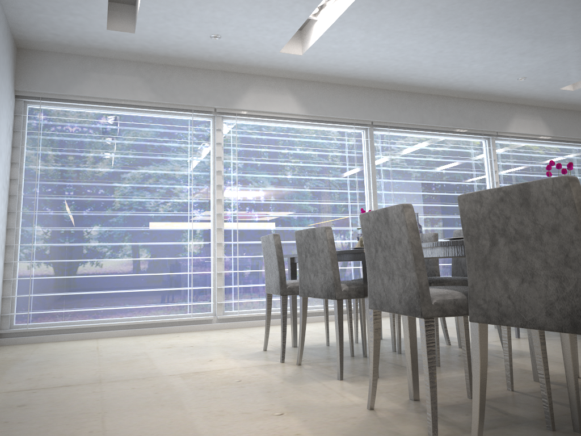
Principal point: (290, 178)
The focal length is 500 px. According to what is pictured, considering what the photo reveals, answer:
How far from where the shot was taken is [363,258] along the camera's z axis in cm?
258

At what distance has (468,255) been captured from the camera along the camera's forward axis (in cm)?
150

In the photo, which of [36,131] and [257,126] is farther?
[257,126]

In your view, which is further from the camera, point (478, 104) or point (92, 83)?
point (478, 104)

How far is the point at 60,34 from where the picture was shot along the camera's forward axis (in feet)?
13.6

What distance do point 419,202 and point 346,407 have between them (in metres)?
4.08

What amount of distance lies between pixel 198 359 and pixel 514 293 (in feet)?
7.46

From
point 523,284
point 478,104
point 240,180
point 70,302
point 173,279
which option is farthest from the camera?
point 478,104

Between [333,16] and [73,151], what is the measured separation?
2.60 metres

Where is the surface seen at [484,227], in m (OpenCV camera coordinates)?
(0.56, 0.14, 1.44)

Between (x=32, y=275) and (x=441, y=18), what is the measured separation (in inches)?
159

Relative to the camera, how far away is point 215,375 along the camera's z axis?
2.65 meters

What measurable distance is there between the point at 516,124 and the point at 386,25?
304 cm

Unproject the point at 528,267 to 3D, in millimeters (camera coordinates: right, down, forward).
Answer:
(624, 232, 1316)

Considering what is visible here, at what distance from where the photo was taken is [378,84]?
219 inches

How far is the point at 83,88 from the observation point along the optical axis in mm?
4520

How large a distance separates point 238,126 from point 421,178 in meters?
2.18

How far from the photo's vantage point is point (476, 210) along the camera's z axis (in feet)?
4.79

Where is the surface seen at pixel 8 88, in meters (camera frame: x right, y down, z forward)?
(-2.27, -0.72, 4.03)

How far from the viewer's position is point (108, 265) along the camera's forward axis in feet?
14.8

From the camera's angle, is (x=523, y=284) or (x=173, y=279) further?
(x=173, y=279)

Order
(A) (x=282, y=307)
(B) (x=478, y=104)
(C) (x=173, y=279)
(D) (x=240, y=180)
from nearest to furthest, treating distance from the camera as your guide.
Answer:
(A) (x=282, y=307)
(C) (x=173, y=279)
(D) (x=240, y=180)
(B) (x=478, y=104)

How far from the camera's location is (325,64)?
16.2 feet
